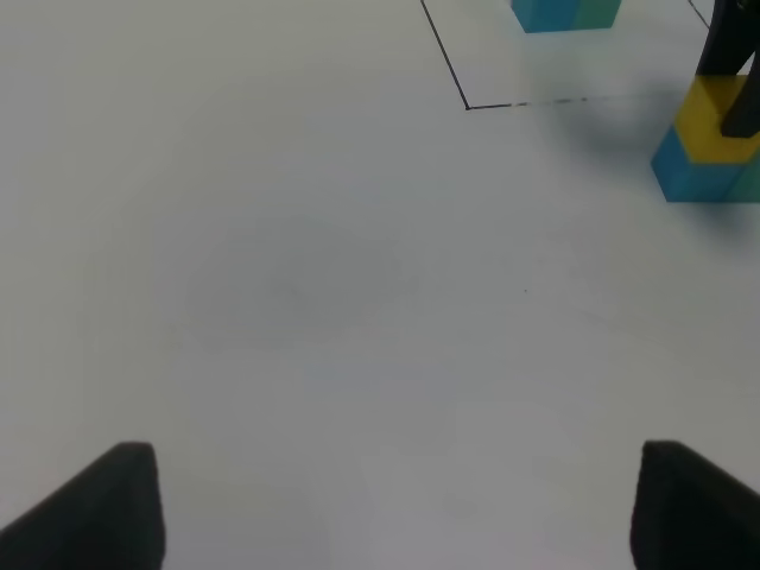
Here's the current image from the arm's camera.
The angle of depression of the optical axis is 52°.
